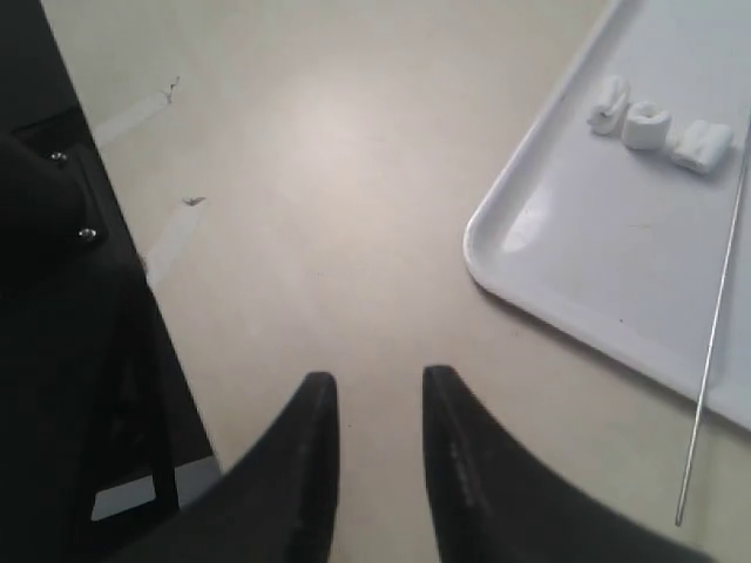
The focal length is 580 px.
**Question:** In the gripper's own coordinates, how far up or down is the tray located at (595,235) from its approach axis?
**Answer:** 2.5 centimeters down

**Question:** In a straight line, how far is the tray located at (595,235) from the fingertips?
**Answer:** 23.2 centimeters

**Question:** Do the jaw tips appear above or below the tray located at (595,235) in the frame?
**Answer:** below

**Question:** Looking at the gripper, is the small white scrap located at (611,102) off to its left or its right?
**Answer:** right

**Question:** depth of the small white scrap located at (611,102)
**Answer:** 32.7 centimeters

